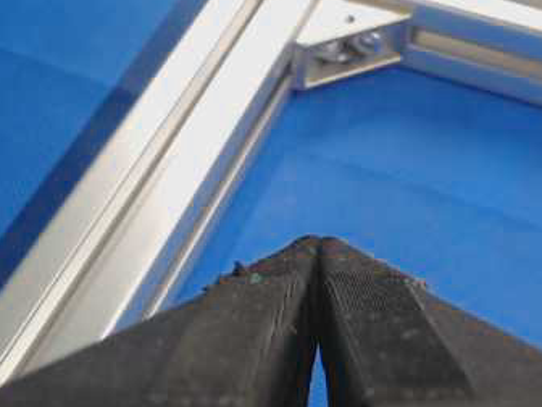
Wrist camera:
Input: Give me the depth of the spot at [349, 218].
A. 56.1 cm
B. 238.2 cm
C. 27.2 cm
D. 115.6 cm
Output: C
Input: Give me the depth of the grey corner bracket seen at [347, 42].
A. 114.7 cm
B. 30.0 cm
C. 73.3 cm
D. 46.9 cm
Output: B
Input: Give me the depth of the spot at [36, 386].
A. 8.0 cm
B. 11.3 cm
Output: A
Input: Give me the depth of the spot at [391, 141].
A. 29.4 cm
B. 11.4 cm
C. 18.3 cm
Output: A
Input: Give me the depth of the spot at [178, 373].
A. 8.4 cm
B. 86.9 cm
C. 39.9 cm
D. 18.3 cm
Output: A
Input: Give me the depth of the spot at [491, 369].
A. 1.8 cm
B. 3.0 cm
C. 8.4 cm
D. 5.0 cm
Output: C
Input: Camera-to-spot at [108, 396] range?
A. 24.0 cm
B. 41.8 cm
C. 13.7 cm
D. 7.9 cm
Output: D
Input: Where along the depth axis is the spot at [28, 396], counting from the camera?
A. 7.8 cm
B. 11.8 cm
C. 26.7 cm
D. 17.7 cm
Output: A
